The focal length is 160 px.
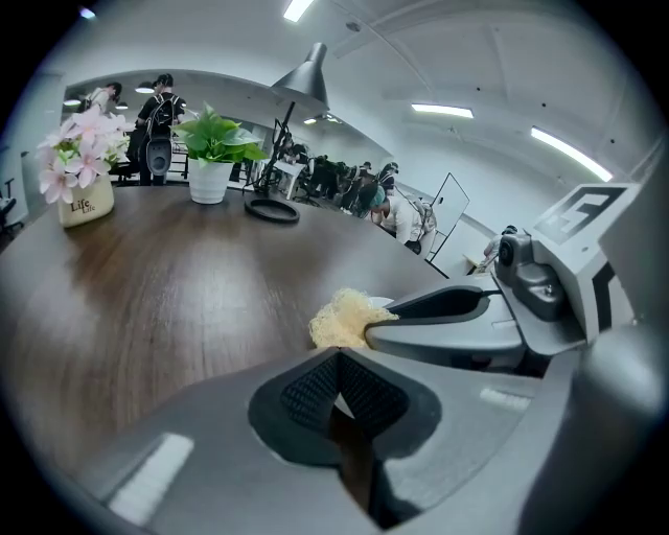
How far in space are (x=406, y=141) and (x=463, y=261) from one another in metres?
3.393

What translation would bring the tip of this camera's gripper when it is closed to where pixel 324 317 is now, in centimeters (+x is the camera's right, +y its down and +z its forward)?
(-1.7, -1.7, 0.7)

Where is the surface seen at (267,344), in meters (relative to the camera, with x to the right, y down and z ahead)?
(-0.058, 0.063, 0.120)

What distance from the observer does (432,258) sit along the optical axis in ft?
10.229

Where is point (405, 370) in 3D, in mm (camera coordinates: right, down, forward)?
(32, 47, 63)

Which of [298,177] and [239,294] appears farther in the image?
[298,177]

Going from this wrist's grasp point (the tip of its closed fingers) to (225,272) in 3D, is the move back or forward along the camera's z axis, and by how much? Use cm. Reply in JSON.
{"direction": "forward", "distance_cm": 5.2}

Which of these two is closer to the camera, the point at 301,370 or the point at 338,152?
the point at 301,370

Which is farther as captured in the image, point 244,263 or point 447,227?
point 447,227

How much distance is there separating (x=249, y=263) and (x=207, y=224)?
0.132 meters

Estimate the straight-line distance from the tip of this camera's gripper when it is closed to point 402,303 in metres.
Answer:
0.057

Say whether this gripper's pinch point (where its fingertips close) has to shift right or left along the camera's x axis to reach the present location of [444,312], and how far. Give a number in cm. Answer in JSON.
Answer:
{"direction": "right", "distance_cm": 8.0}

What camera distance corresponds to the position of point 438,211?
2149 mm

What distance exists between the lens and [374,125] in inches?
115.08

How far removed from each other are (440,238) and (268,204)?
3488mm

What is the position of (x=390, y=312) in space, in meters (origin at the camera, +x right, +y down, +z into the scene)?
(0.044, 0.035, 0.122)

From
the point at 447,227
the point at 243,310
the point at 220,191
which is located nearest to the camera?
the point at 243,310

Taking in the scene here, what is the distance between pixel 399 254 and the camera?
1.617 ft

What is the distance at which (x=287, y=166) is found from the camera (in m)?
2.821

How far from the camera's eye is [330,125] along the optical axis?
10.640ft

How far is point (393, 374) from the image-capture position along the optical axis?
61 millimetres

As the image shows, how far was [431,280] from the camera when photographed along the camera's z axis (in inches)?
16.51

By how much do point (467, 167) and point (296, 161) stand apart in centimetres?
366.3

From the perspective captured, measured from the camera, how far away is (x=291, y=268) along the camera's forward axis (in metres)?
0.218

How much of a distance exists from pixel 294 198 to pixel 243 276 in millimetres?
3486

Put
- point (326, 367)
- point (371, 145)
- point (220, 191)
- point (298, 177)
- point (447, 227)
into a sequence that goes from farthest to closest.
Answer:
point (371, 145), point (298, 177), point (447, 227), point (220, 191), point (326, 367)

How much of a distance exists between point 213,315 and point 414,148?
4.842 m
